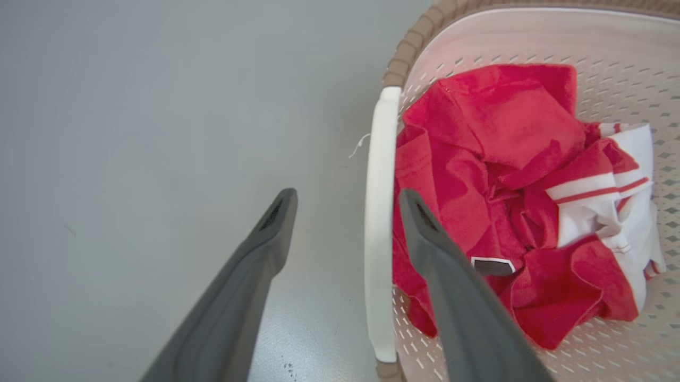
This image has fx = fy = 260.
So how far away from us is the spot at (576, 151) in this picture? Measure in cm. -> 17 centimetres
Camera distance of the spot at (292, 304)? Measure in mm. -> 253 millimetres
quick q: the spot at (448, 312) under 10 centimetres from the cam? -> yes
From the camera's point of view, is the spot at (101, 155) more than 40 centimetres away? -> no
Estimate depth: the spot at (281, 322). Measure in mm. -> 252 millimetres
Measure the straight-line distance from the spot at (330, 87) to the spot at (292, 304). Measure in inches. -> 9 inches
